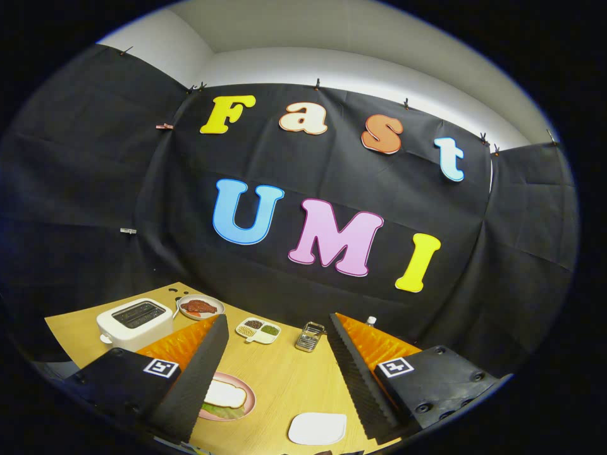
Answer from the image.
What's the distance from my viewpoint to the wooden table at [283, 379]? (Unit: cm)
Depth: 43.3 cm.
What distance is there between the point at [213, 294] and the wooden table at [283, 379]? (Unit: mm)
roughly 612 mm
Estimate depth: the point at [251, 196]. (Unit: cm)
87.8 cm.
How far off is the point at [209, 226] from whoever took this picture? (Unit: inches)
It's 35.3 in away.
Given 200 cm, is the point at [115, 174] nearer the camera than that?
Yep
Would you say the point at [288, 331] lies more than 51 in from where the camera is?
Nope
